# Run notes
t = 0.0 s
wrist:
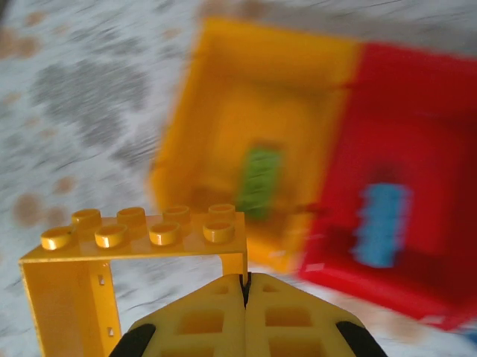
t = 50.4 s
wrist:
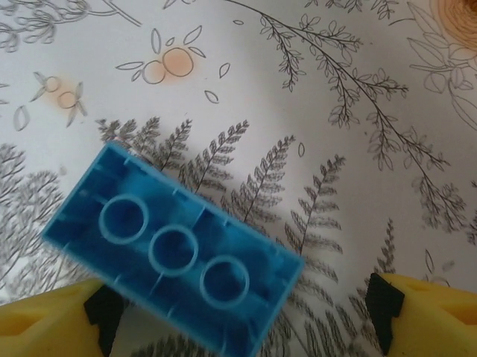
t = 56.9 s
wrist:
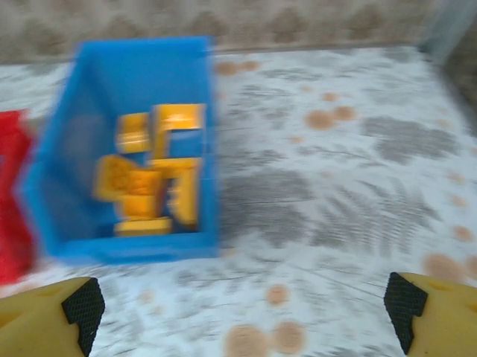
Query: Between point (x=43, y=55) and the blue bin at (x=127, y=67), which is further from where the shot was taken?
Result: point (x=43, y=55)
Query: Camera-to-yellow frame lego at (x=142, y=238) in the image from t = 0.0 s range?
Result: 3.6 inches
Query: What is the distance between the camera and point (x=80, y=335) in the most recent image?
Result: 3.2 inches
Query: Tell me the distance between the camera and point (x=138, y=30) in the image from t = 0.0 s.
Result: 12.9 inches
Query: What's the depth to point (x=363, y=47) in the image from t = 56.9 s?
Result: 21.1 inches
